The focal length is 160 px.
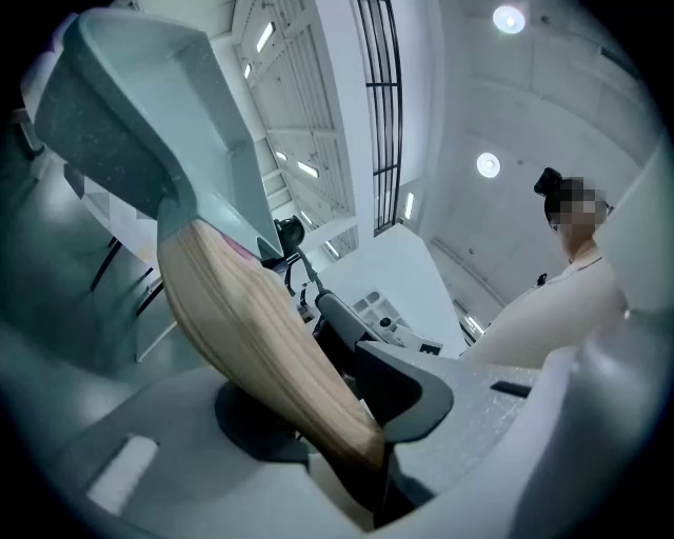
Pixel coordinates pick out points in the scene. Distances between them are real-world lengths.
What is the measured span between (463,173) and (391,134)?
3356 millimetres

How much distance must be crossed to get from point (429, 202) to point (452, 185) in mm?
1196

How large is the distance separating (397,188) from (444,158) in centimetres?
230.5

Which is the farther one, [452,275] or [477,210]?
[452,275]

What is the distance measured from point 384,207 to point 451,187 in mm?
3303

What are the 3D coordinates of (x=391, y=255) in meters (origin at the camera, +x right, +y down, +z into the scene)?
(1.703, -0.383, 4.899)

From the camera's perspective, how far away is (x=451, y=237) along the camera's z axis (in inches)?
261.91

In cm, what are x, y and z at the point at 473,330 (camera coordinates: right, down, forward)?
(759.6, 352.5, 696.5)

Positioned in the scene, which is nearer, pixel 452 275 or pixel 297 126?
pixel 297 126

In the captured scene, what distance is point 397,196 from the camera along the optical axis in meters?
4.852

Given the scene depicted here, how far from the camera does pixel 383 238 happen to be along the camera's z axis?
17.163 ft

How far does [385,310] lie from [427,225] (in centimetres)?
525.0

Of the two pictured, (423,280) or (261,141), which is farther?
(261,141)

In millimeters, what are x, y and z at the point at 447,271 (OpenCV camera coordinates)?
(6138, 214, 7904)

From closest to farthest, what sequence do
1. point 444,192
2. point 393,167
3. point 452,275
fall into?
point 393,167
point 444,192
point 452,275

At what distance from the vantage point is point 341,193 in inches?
190.58

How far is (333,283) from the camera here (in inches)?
183.34

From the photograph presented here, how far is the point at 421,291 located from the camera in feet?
13.966

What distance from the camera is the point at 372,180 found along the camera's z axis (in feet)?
11.999

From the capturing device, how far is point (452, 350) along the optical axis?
344.5 centimetres

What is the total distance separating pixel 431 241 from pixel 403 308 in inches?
225.98

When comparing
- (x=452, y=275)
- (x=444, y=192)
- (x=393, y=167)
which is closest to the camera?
(x=393, y=167)

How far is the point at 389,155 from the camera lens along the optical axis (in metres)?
3.623
